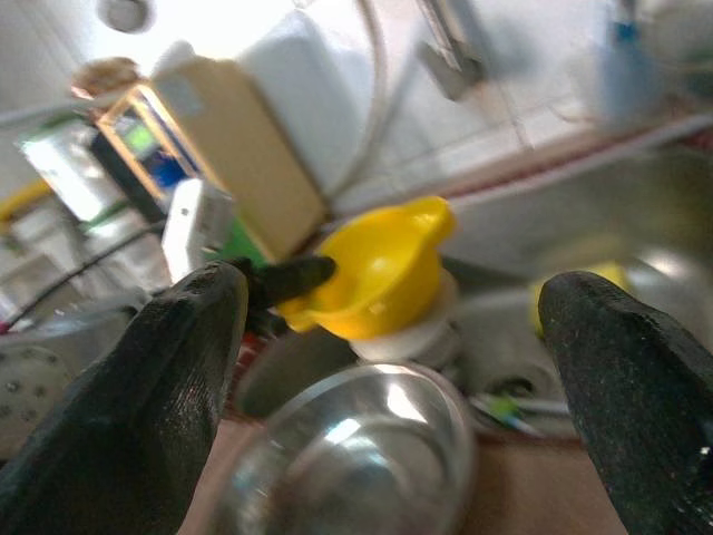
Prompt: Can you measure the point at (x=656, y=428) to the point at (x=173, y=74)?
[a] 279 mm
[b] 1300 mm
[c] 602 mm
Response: [c] 602 mm

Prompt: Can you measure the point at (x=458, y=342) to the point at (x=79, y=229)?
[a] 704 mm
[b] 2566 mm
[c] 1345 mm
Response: [a] 704 mm

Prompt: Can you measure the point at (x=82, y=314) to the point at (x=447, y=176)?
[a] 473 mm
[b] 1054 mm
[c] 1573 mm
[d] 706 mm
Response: [a] 473 mm

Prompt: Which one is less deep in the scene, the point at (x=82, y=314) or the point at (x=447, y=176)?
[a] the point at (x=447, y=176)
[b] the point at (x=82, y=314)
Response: [b] the point at (x=82, y=314)

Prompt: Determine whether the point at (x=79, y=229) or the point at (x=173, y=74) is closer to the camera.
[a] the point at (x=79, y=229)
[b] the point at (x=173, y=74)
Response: [b] the point at (x=173, y=74)

